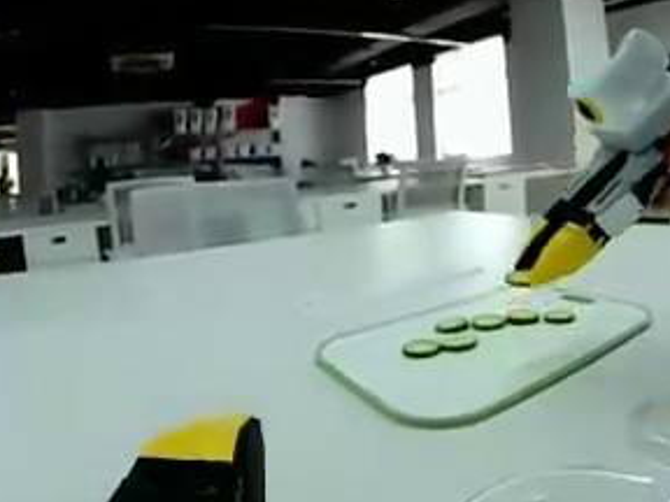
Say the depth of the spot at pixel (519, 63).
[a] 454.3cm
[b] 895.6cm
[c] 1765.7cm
[a]
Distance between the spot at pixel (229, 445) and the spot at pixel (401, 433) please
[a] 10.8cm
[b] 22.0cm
[b]
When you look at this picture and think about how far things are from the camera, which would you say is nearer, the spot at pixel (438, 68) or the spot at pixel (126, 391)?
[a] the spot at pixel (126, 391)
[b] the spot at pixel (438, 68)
[a]
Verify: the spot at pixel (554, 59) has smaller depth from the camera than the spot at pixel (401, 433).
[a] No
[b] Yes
[a]
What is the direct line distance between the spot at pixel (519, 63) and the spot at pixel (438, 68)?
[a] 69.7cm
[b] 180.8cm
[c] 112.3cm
[c]
